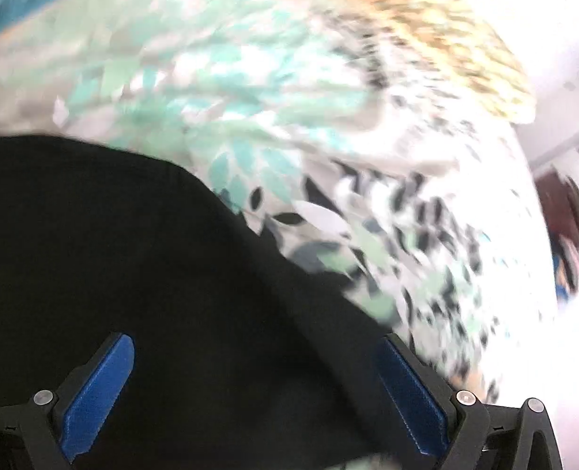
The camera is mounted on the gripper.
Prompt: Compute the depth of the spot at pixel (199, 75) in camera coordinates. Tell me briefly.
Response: Its depth is about 25.7 cm.

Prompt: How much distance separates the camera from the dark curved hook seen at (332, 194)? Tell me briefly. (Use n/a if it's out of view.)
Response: n/a

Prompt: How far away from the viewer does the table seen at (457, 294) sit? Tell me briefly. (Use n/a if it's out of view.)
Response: n/a

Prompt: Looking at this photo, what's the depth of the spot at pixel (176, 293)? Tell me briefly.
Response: I'd say 16.0 cm.

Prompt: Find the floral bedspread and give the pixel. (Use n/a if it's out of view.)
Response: (256, 105)

